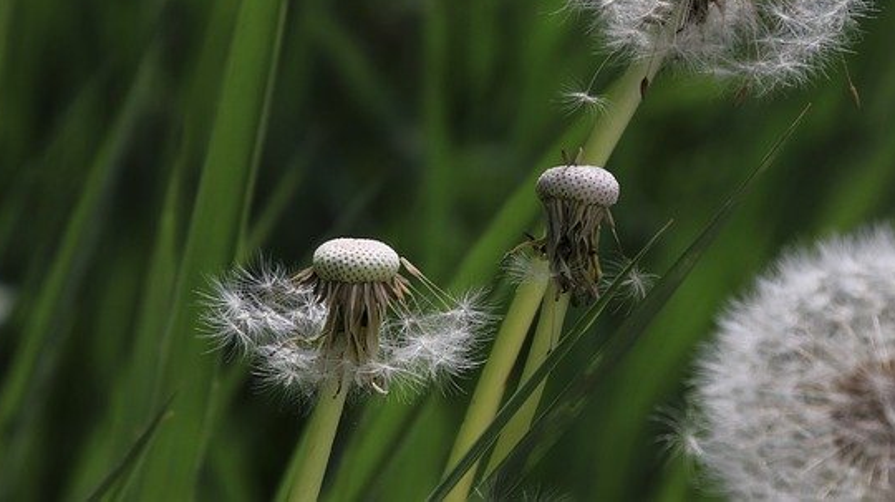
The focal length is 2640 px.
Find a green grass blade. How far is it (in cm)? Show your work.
Location: (635, 318)
Endpoints: (493, 471), (807, 110)
Span in pixels = sqrt((807 - 493)^2 + (471 - 110)^2) = 478 px
Real span: about 5.6 cm
Depth = focal length * real span / span in pixels = 2640 * 5.6 / 478 = 30.9 cm
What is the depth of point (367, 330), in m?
0.32
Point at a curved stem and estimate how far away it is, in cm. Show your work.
Location: (534, 292)
Endpoints: (451, 501), (650, 57)
Span in pixels = sqrt((650 - 451)^2 + (501 - 57)^2) = 487 px
Real span: about 6.2 cm
Depth = focal length * real span / span in pixels = 2640 * 6.2 / 487 = 33.6 cm
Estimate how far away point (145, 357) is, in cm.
42.9
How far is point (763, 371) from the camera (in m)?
0.37
